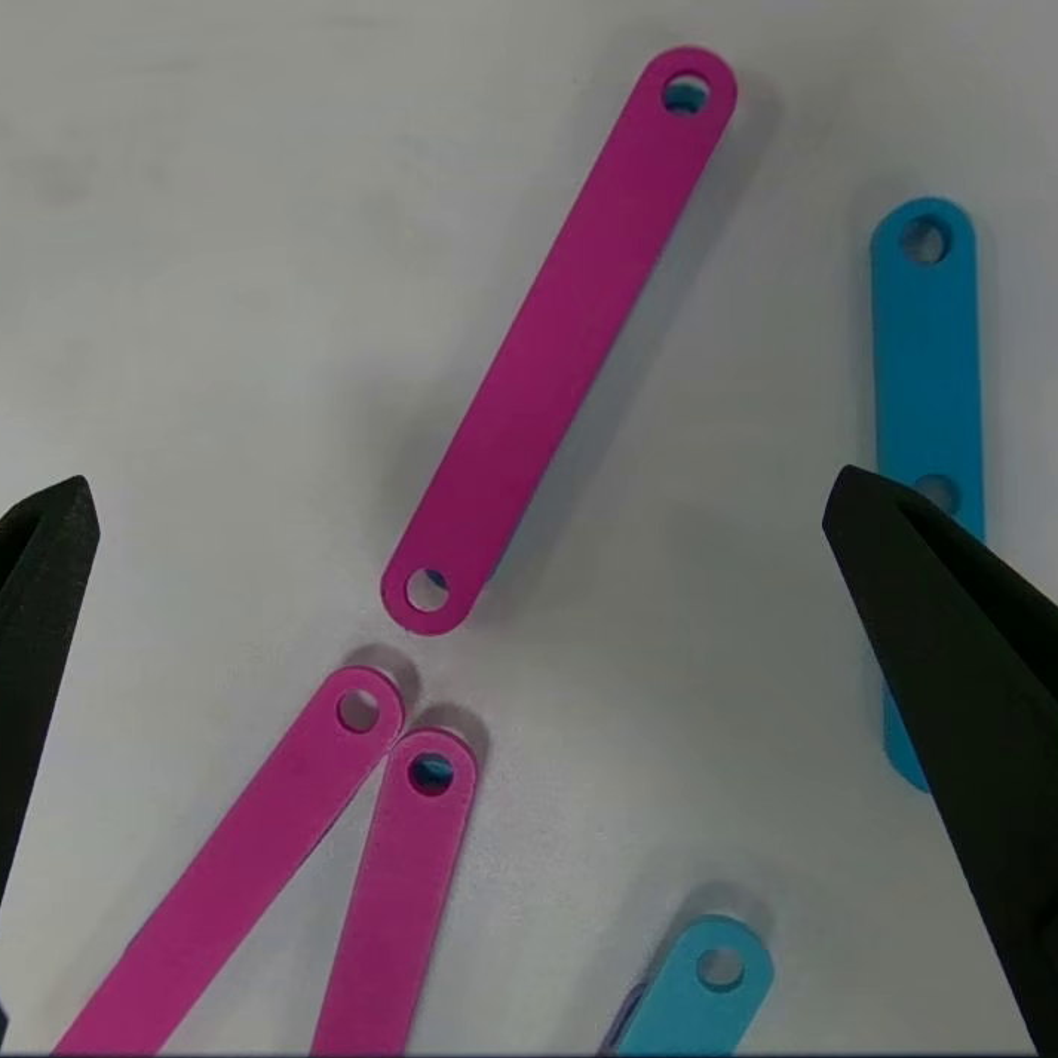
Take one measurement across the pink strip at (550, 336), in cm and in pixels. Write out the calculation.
Actual span ≈ 2.1 cm
Edge pixels: (515, 318), (605, 364)
Span in pixels = √((605 − 515)² + (364 − 318)²) = 101 px
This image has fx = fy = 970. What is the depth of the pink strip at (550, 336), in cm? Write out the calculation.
Distance = focal length × actual span ÷ span in pixels = 970 × 2.1 ÷ 101 = 20.2 cm
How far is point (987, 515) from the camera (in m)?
0.195
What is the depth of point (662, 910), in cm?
20.8
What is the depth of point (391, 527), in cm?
21.7
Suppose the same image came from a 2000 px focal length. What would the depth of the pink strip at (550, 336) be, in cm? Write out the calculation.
Distance = focal length × actual span ÷ span in pixels = 2000 × 2.1 ÷ 101 = 41.6 cm
